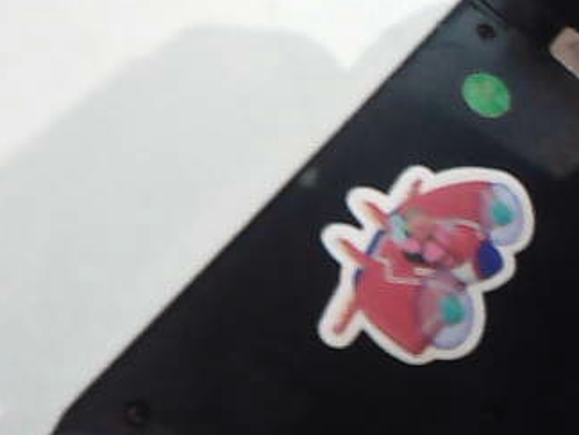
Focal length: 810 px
1. how much farther is the point at (x=127, y=199) compared to the point at (x=340, y=401)
(in millimeters)
Approx. 37 mm
2. What is the depth value of the point at (x=386, y=201)? (in millimeters)
Approx. 146 mm
3. What depth would a depth sensor at the camera report for the point at (x=461, y=217)? (in millimeters)
Approx. 148 mm
4. Is the point at (x=578, y=280) at less than 70 mm from the camera? Return a boolean.
False
5. How far back from the lens is the point at (x=528, y=133)? (in millimeters)
Approx. 159 mm
